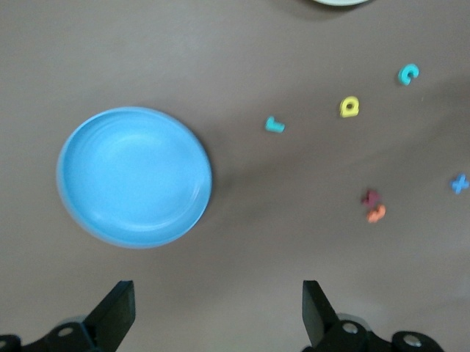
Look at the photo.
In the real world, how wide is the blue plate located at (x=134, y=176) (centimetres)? 20
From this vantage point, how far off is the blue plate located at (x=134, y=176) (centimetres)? 40
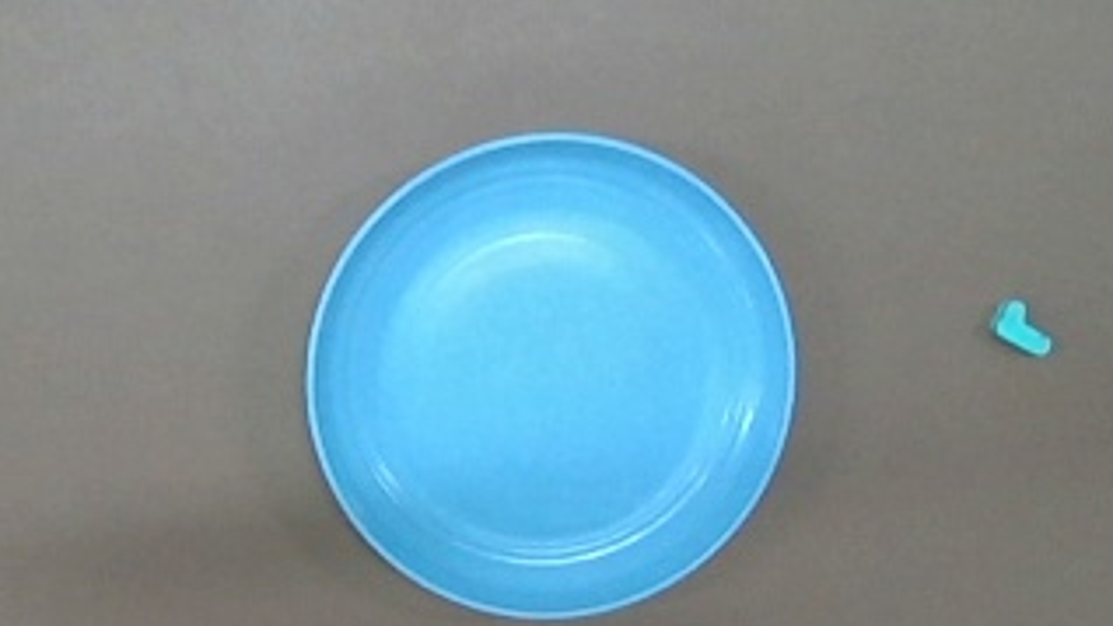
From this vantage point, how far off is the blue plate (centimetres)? 56
